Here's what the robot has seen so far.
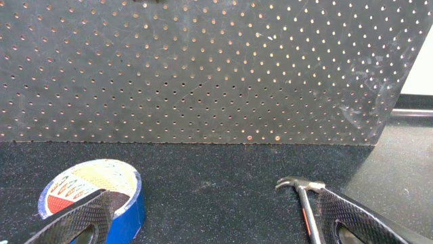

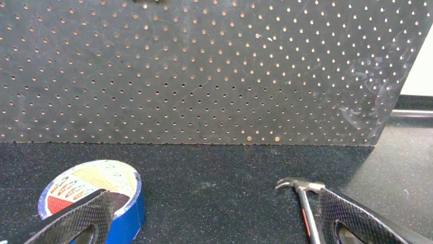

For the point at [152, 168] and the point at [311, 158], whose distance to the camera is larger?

That would be the point at [311, 158].

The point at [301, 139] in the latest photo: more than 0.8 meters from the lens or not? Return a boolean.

False

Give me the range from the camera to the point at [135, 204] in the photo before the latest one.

0.212 meters or so.

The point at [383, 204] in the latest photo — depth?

It's about 0.299 meters away.

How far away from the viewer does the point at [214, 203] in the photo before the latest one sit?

Roughly 0.275 meters.

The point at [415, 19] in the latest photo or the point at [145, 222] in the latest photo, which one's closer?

The point at [145, 222] in the latest photo, by the look of it.

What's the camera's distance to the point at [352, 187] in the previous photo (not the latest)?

Somewhere near 0.319 meters.

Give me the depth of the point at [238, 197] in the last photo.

I'd estimate 0.287 meters.

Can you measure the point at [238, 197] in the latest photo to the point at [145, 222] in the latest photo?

Around 0.117 meters, point to point.

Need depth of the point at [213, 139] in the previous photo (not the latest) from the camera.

It's 0.376 meters away.

